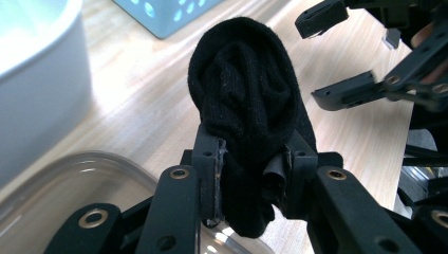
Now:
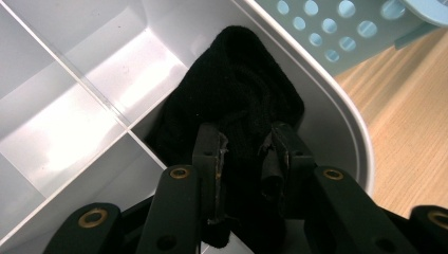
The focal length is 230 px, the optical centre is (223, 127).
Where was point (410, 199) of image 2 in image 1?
hidden
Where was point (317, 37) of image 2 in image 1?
out of view
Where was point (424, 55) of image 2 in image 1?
hidden
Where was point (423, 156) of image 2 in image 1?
hidden
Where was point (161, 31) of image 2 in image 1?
out of view
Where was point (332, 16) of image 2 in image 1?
out of view
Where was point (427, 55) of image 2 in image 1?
hidden
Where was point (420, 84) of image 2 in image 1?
hidden
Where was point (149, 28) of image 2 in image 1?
out of view
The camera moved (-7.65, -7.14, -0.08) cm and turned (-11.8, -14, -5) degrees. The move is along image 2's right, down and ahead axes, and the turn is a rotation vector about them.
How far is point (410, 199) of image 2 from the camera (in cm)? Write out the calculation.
Same point in image 1: hidden, so can't triangulate
Depth: about 16.4 cm
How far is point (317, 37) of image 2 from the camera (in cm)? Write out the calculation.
Same point in image 1: out of view, so can't triangulate
Depth: about 14.6 cm
